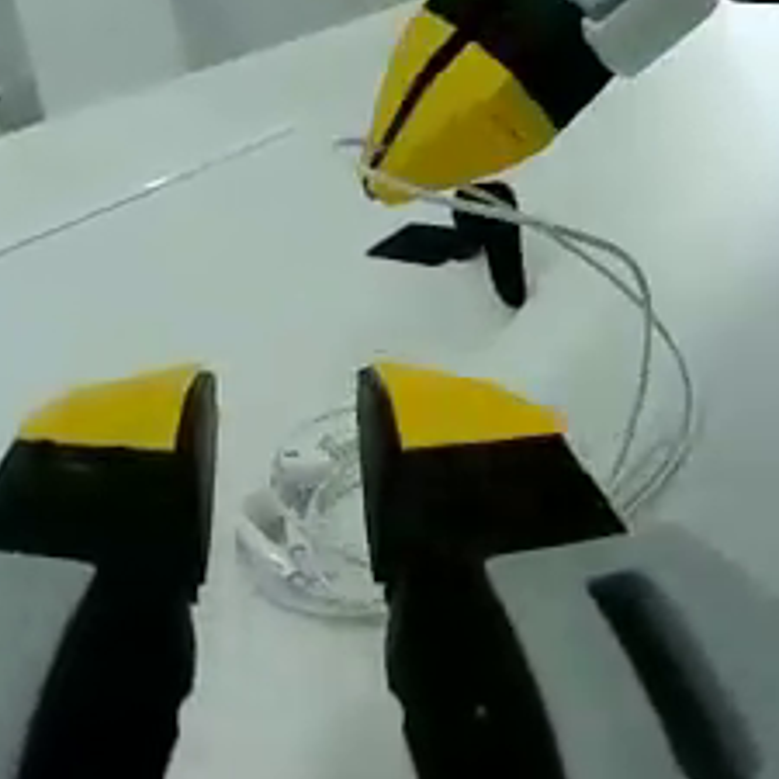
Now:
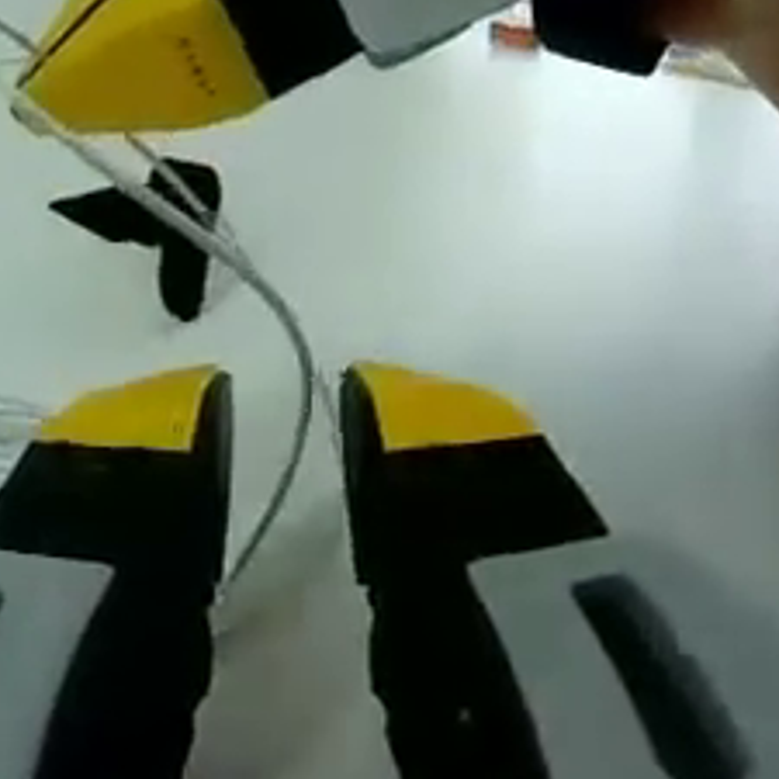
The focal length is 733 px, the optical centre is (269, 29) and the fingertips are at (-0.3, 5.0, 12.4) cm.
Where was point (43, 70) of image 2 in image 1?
[388, 156]
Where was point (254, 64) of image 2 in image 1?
[546, 113]
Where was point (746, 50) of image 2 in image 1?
out of view
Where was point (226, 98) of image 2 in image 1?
[532, 141]
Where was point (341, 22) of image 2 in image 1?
[599, 65]
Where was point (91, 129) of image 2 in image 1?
[442, 187]
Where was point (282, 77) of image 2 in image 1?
[565, 114]
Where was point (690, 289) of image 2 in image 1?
out of view
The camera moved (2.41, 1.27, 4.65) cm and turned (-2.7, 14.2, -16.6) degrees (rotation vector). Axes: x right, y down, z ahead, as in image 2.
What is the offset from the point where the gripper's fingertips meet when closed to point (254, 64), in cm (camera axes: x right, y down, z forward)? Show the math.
In image 1: (546, 113)
Lens distortion: too large to triangulate
Depth by eye: about 13.0 cm
Right of the camera = (x - centre x) * depth / focal length = (254 - 269) * 13.0 / 733 = -0.3 cm
Down from the camera = (y - centre y) * depth / focal length = (64 - 29) * 13.0 / 733 = 0.6 cm
From the fingertips = (right, down, depth) - fingertips = (-0.3, 0.6, 13.0) - (-0.3, 5.0, 12.4) = (0.0, -4.4, 0.6) cm
Would the fingertips close on that exact spot? no
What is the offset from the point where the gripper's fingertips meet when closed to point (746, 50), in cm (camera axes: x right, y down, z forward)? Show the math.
In image 1: out of view, so can't triangulate
Depth by eye: about 17.2 cm
Right of the camera: about 13.2 cm
Down from the camera: about 0.6 cm
From the fingertips = (right, down, depth) - fingertips = (13.2, 0.6, 17.2) - (-0.3, 5.0, 12.4) = (13.5, -4.4, 4.8) cm
Would the fingertips close on that exact spot? no
